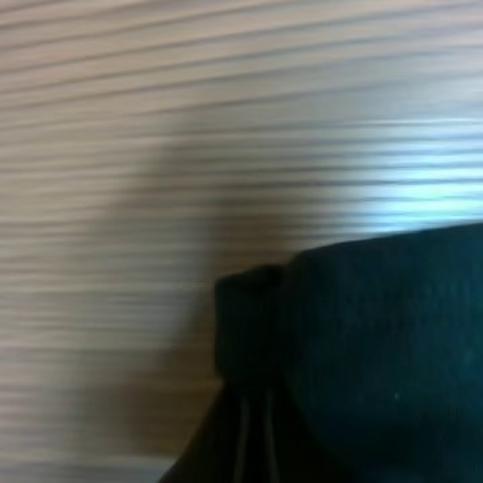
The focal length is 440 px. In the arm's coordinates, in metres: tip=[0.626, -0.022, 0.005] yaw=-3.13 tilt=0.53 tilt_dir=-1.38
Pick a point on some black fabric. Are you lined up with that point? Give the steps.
Black fabric: pixel (470, 346)
Going straight down, the gripper lands at: (259, 386)
Gap right in the picture ≈ 0.045 m
Gap up in the picture ≈ 0.011 m
Picture right, in the arm's axes = (cos(yaw), sin(yaw)) = (cos(-3.13), sin(-3.13)) = (-1.000, -0.012)
Picture up, in the arm's axes = (-sin(yaw), cos(yaw)) = (0.012, -1.000)
Move = gap right · picture right + gap up · picture up = 0.045 · (-1.000, -0.012) + 0.011 · (0.012, -1.000) = (-0.045, -0.012) m
New position = tip + move = (0.626, -0.022) + (-0.045, -0.012) = (0.581, -0.034) m
Length of the move = √((-0.045)² + (-0.012)²) = 0.047 m
Lined up (within 0.02 m)? 0.047 ≥ 0.02, so no
